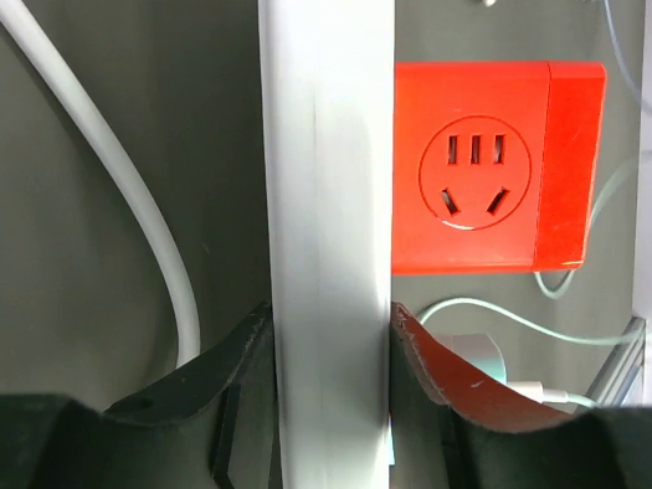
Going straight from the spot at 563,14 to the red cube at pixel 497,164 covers 29 cm.
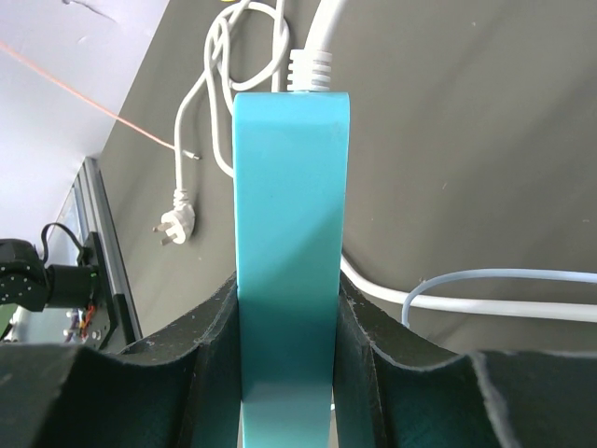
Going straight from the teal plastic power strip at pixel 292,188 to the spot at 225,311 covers 4 cm.
